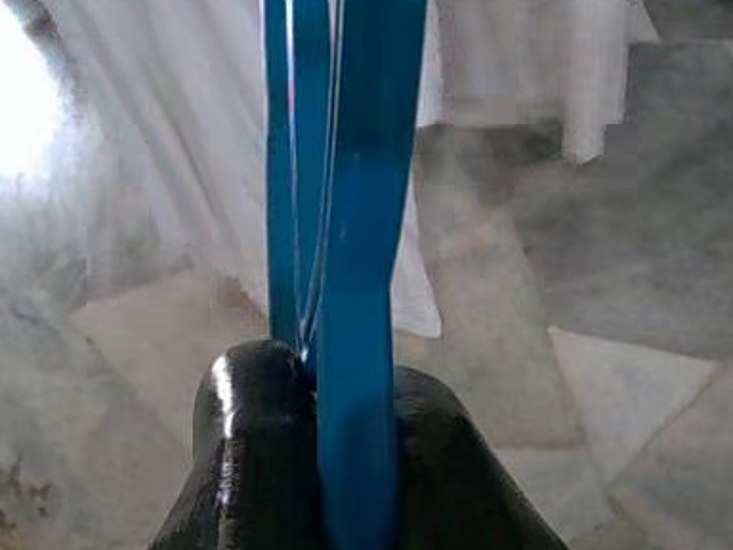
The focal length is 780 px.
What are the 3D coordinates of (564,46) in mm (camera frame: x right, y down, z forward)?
(185, -216, 783)

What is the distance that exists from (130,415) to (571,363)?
547 mm

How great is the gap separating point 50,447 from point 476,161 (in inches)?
26.90

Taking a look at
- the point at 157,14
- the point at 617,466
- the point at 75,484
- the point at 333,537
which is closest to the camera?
the point at 333,537

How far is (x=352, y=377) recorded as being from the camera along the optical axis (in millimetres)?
65

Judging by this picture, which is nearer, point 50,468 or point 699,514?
point 699,514

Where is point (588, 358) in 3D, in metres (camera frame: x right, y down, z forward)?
(0.236, 0.091, 0.860)

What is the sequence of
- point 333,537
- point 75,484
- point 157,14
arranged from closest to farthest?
point 333,537, point 157,14, point 75,484

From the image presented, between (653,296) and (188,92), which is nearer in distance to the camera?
(188,92)

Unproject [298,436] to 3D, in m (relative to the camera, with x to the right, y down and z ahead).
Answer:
(-0.006, 0.014, 0.066)

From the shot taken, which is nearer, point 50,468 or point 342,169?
point 342,169

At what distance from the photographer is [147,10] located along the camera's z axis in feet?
2.168

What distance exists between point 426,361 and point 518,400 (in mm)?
114

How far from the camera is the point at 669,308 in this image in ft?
2.866

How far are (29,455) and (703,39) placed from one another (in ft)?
3.397

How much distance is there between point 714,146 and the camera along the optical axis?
0.978 meters

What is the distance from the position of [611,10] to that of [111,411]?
73.6cm

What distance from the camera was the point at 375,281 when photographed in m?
0.065

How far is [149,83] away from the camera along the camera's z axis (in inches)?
28.21

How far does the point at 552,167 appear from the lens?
3.344 ft

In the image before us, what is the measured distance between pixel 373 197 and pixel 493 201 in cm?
96.7

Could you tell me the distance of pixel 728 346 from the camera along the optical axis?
2.734ft

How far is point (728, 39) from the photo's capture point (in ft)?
3.472
